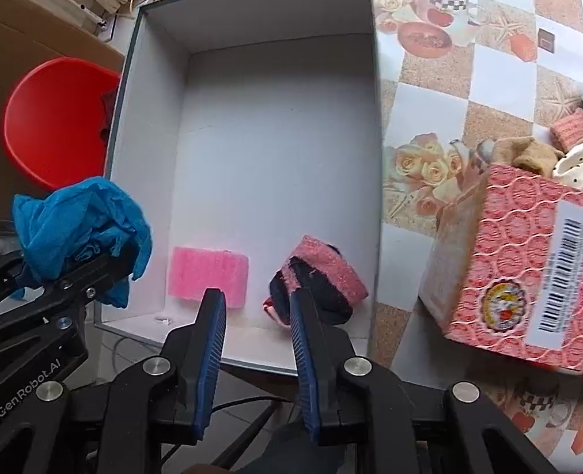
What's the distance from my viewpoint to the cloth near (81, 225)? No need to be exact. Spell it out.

Five inches.

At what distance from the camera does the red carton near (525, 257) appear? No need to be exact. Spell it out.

Five inches.

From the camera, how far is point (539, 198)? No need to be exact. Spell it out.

Five inches.

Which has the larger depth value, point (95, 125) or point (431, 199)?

Point (95, 125).

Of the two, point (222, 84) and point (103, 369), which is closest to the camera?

Point (222, 84).

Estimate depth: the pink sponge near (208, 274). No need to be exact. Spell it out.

Twelve inches.

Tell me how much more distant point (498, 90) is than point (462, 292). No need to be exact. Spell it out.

Five inches.

